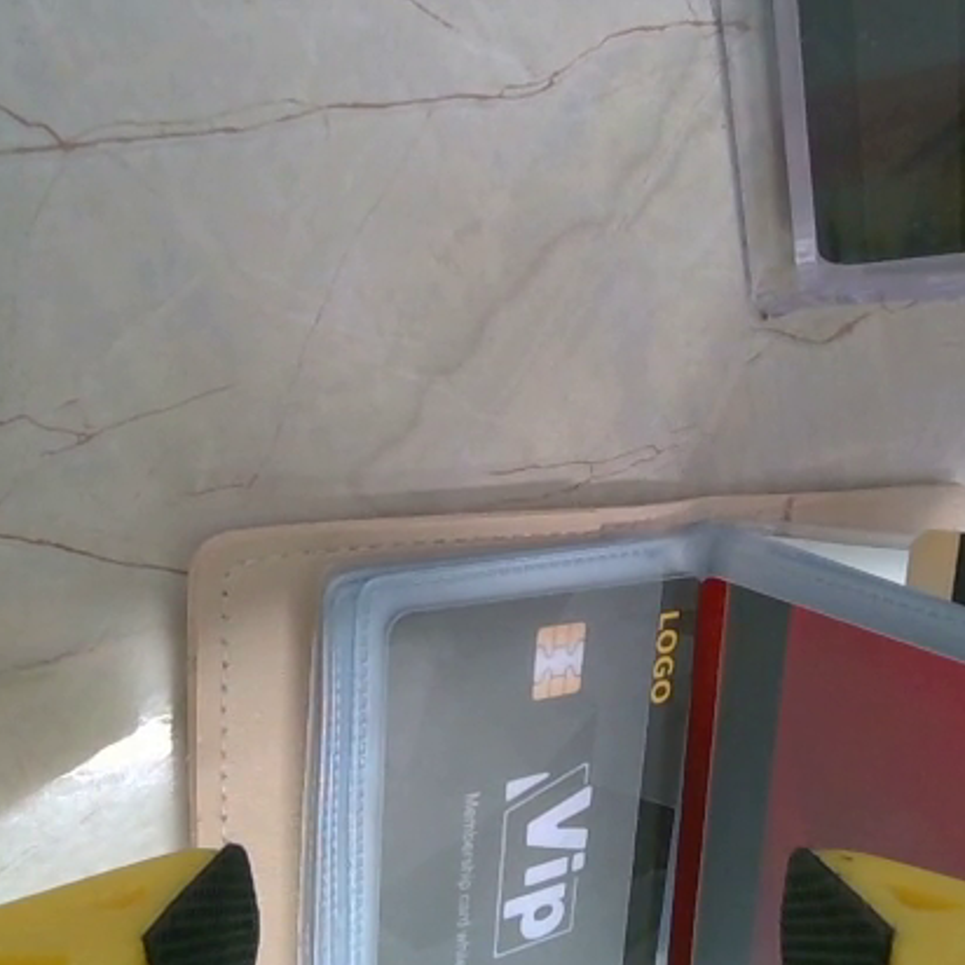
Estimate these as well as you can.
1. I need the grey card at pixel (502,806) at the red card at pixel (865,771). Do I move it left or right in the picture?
Right.
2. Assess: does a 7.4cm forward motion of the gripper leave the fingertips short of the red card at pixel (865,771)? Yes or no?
No.
